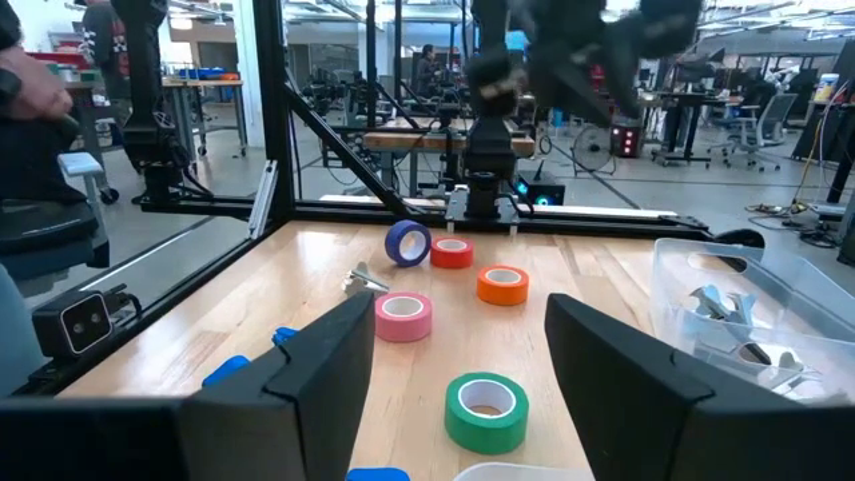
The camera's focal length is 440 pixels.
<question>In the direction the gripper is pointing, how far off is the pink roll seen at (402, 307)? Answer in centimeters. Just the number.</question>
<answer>30.9</answer>
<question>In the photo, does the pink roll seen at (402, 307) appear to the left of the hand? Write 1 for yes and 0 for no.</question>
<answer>1</answer>
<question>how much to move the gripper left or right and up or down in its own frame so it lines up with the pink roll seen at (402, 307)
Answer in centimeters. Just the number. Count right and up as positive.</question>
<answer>-3.7, -17.1</answer>
